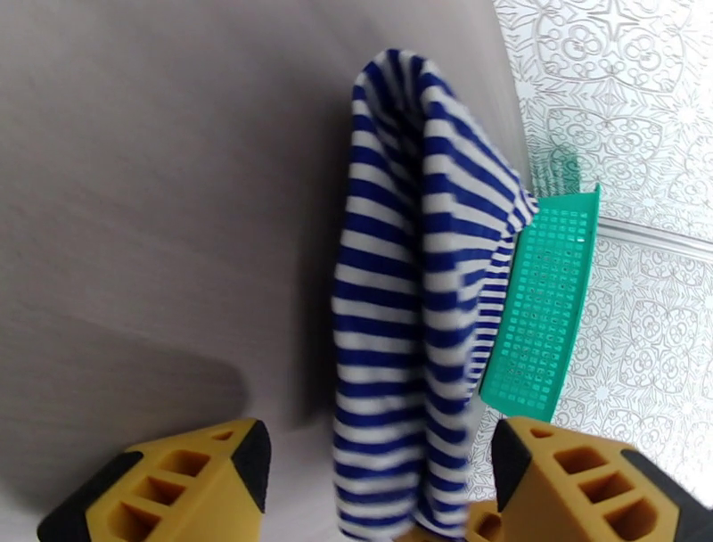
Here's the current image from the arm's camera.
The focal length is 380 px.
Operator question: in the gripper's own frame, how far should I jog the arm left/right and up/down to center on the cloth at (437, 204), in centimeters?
Right: 1.5 centimeters and up: 5.6 centimeters

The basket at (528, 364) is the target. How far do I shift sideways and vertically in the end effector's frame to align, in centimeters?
Right: 20.3 centimeters and down: 22.4 centimeters

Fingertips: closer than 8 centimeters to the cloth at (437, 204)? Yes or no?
Yes

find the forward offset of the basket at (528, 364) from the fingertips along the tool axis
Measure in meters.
0.264 meters

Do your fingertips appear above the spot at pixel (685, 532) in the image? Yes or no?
Yes

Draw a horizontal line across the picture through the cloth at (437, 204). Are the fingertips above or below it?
Below

